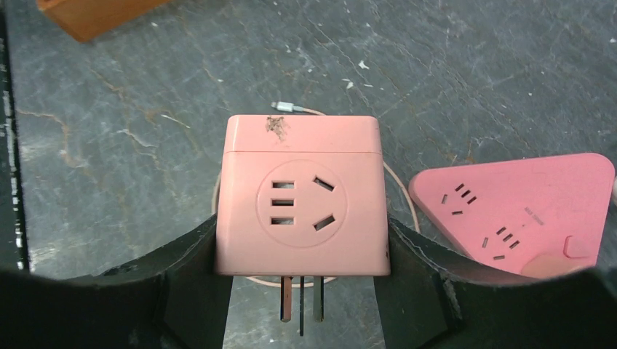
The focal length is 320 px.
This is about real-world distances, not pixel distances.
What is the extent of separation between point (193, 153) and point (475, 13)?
12.17 inches

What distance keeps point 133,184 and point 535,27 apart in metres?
0.413

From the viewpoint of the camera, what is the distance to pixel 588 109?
27.9 centimetres

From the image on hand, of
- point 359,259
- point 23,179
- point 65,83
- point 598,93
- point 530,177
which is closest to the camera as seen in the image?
point 359,259

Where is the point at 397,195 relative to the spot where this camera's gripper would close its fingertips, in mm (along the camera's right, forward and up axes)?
(80, 123, 0)

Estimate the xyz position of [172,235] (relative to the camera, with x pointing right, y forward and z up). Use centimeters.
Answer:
(-11.9, 27.9, -5.3)

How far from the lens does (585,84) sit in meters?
0.284

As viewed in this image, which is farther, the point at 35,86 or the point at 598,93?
the point at 35,86

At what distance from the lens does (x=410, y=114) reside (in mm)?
289

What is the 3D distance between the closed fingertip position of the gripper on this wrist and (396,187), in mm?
148

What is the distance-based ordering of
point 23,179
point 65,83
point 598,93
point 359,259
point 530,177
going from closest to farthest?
point 359,259, point 530,177, point 598,93, point 23,179, point 65,83

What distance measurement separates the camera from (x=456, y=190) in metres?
0.237

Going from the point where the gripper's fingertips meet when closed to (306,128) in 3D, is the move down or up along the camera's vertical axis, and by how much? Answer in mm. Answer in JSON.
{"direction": "up", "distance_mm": 34}

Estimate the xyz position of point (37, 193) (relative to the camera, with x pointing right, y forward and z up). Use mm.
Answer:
(-258, 298, -17)

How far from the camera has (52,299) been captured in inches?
1.69

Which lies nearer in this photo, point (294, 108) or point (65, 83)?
point (294, 108)

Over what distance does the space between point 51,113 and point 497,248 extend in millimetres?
425

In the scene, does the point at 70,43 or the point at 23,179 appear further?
the point at 70,43

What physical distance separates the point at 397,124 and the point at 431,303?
0.771ft

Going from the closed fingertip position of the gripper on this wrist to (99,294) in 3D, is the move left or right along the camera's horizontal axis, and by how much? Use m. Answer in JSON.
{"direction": "left", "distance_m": 0.030}

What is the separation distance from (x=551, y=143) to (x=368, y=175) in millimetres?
255

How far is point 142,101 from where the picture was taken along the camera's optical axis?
0.313 meters

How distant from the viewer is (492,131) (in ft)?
0.920

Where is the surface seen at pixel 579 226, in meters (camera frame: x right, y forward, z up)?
(0.189, 0.217, -0.035)

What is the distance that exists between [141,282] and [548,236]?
0.259 meters

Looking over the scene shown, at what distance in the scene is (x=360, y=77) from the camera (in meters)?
0.302

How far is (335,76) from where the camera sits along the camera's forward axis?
0.304 metres
